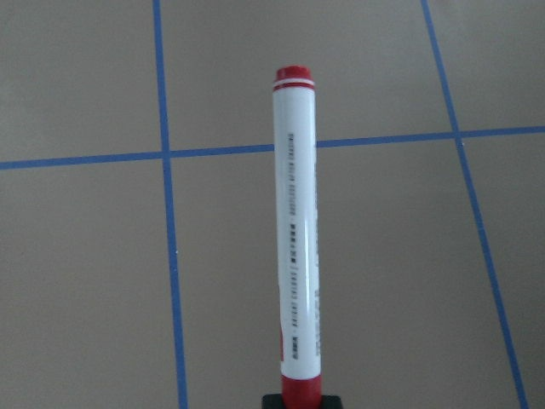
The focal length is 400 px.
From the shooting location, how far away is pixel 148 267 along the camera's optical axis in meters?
0.479

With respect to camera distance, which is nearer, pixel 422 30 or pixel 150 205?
pixel 150 205

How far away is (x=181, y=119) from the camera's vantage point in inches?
20.66

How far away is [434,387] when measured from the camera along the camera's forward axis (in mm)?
478

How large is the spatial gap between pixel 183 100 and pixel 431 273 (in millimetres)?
397

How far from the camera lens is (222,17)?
1.858 feet

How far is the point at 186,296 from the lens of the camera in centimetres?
47.5

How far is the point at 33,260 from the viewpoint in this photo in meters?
0.468

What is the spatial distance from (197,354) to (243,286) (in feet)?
0.308

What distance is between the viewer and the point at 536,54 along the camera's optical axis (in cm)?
60.5

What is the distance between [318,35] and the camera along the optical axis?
57.5cm

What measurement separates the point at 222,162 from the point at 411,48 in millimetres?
330

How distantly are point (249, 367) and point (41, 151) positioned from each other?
1.218ft

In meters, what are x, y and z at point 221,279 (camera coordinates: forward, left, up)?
(0.484, 0.062, -0.089)

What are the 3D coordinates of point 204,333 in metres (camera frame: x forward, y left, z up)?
(0.468, 0.080, -0.151)

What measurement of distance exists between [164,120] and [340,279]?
12.11 inches

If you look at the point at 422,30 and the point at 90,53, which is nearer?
the point at 90,53

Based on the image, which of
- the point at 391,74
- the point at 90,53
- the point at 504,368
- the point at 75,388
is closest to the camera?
the point at 75,388

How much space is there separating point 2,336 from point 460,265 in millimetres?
560

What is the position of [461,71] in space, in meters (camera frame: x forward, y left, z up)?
(0.585, -0.279, 0.200)

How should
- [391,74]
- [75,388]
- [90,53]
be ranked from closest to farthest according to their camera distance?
[75,388] < [90,53] < [391,74]

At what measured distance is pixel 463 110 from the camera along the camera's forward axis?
22.43 inches

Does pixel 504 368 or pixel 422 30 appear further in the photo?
pixel 422 30
